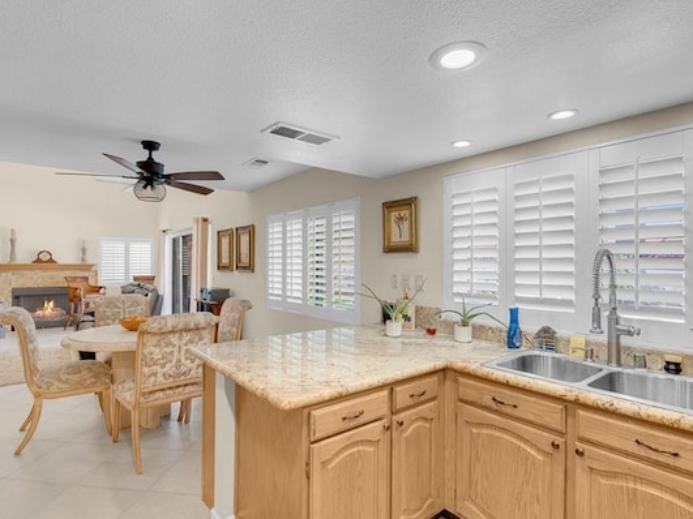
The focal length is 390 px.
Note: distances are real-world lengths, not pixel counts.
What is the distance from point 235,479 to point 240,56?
1951 mm

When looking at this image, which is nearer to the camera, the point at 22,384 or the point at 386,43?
the point at 386,43

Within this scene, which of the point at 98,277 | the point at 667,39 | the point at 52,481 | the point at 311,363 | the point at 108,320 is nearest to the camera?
the point at 667,39

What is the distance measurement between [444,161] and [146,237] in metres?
8.49

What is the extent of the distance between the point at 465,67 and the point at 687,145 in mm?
1227

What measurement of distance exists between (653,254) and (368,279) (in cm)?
207

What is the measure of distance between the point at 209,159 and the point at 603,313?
3.20 metres

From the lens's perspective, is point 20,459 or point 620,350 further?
point 20,459

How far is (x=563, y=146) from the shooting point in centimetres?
232

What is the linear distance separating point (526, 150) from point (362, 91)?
1.28 m

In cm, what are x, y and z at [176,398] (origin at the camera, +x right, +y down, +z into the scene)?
(-126, 103, 281)

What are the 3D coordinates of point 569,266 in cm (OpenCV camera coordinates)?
(129, 4, 228)

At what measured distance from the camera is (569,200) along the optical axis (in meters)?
2.28

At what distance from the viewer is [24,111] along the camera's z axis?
2.06 m

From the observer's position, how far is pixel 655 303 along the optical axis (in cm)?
199

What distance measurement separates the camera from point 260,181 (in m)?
4.63

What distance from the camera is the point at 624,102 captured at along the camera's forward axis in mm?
1893

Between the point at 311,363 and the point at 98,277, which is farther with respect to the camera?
the point at 98,277

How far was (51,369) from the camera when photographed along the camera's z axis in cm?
288

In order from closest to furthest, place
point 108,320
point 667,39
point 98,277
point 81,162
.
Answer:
point 667,39 < point 81,162 < point 108,320 < point 98,277

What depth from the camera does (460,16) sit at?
4.05ft

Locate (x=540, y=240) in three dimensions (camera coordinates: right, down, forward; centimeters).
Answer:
(118, -11, 239)

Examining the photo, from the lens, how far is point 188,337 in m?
2.79
